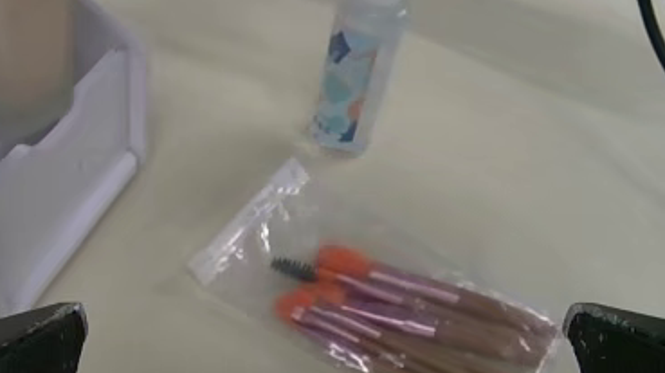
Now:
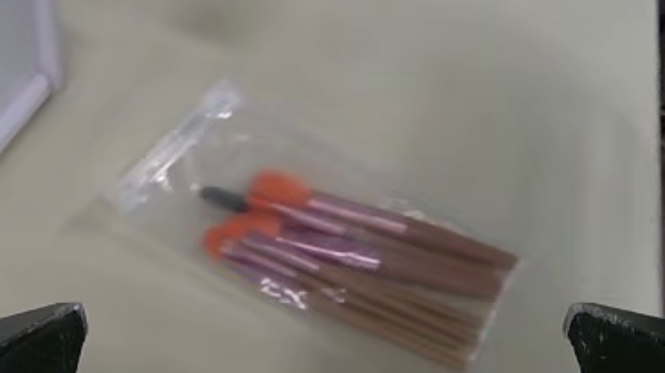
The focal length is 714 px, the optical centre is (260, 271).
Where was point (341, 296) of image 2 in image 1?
[401, 361]
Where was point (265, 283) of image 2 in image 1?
[332, 348]
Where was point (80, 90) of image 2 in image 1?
[160, 165]
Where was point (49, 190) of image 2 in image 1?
[136, 256]
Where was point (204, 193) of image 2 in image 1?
[276, 264]
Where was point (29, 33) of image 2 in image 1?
[125, 119]
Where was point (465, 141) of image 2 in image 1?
[512, 215]
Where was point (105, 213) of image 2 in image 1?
[186, 279]
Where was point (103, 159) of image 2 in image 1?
[183, 229]
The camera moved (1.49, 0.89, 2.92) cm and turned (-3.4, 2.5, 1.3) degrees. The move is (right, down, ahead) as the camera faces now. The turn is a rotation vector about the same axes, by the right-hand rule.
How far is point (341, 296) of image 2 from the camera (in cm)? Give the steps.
Same point in image 1: (401, 361)
Lens distortion: small
Without the rotation = (401, 361) rotated by (3.4, -2.5, -1.3) degrees = (370, 315)
Parallax in x = 370 - 341 = 29 px
Pixels from centre = 370 - 260 = 110 px
Depth = (focal length × move right - pixels from centre × move ahead) / parallax = (714 × 1.49 - 110 × 2.92) / 29 = (1063.86 - 321.2) / 29 = 742.66 / 29 = 25.6 cm
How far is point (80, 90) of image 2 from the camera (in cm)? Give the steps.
Same point in image 1: (160, 165)
Lens distortion: small
Without the rotation = (160, 165) rotated by (3.4, -2.5, -1.3) degrees = (124, 123)
Parallax in x = 124 - 80 = 44 px
Pixels from centre = 124 - 260 = -136 px
Depth = (focal length × move right - pixels from centre × move ahead) / parallax = (714 × 1.49 - (-136) × 2.92) / 44 = (1063.86 - (-397.12)) / 44 = 1460.98 / 44 = 33.2 cm
